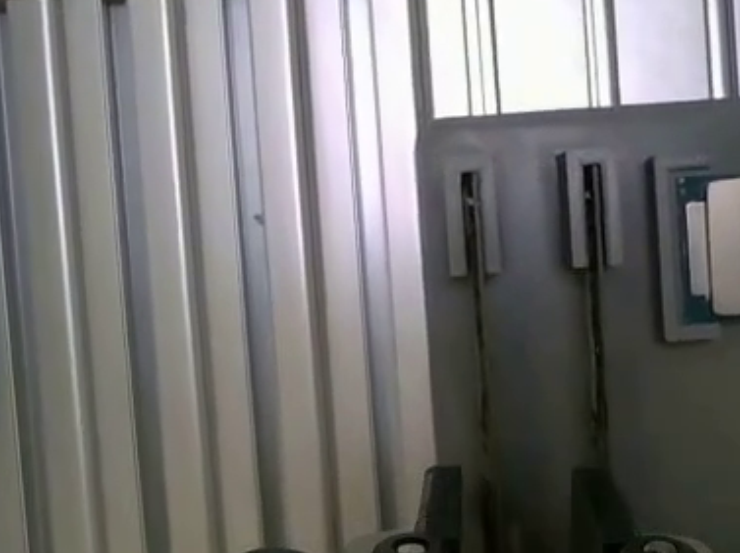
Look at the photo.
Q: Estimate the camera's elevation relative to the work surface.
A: 257 mm
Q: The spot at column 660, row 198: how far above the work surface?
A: 19 mm
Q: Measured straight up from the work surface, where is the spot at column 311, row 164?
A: 0 mm
